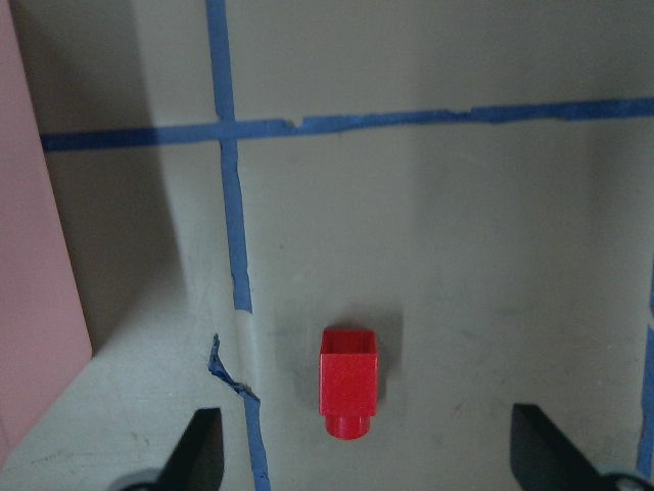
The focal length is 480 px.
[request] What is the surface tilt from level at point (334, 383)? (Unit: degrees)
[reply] 2°.
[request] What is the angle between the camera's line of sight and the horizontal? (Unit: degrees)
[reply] 77°.
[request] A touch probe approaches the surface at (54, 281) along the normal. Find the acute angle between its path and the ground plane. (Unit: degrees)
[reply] 4°.
